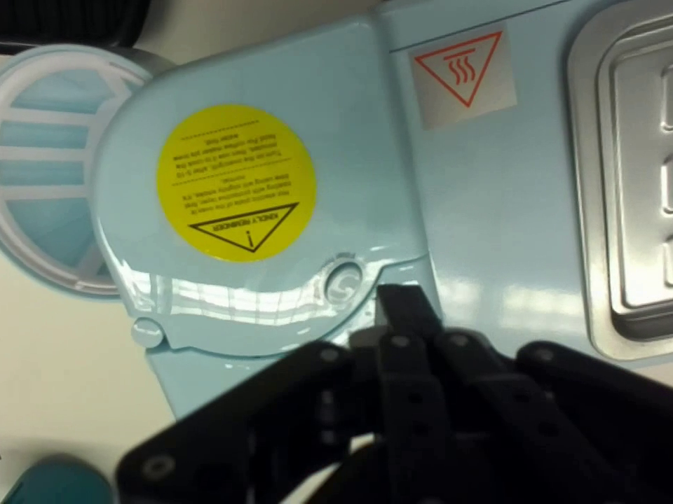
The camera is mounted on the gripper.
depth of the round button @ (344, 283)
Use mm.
219 mm

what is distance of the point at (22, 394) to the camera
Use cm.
50.0 cm

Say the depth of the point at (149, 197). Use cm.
20.5 cm

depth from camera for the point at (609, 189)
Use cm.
21.2 cm

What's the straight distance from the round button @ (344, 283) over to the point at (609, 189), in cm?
11.1 cm

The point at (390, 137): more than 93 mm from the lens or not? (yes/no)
yes

